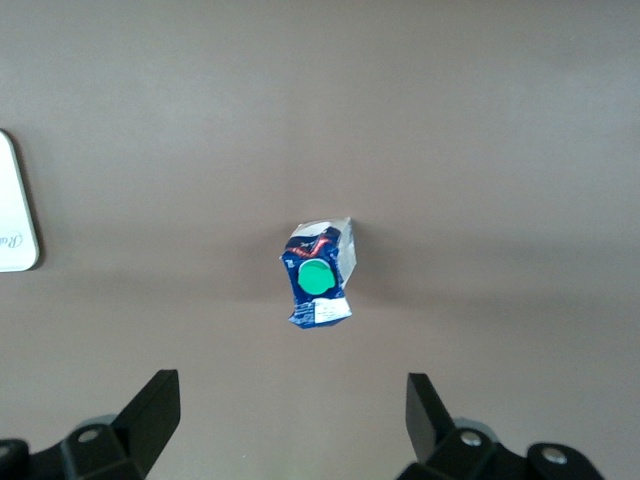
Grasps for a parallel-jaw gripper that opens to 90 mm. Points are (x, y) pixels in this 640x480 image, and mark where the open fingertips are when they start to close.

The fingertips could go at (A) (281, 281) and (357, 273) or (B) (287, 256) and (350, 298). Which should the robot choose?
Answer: A

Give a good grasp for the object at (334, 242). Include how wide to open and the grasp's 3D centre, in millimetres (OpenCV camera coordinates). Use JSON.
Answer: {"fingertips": [[286, 284], [352, 272]], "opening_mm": 72, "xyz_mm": [-4, 39, 415]}

